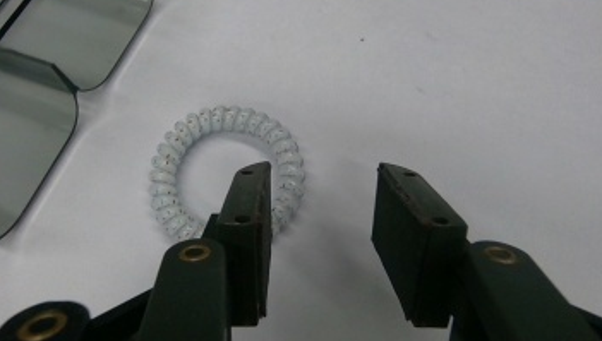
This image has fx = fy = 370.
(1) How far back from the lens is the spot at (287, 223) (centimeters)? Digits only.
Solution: 12.3
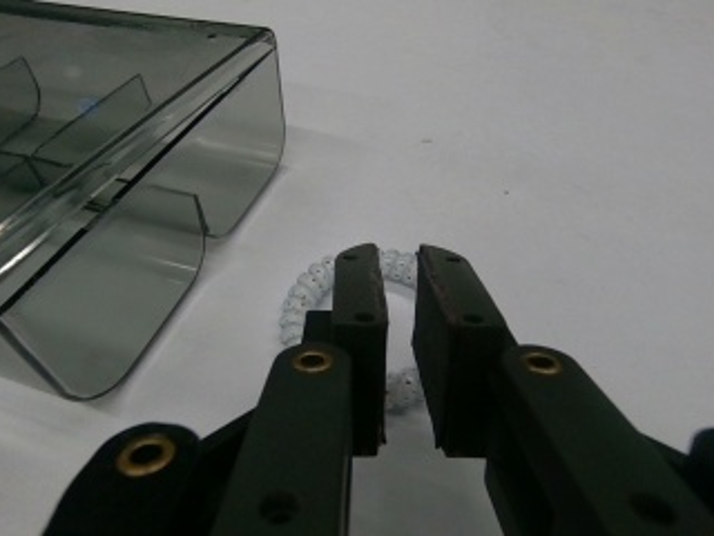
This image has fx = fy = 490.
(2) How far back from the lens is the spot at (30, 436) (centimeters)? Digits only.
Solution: 11.6
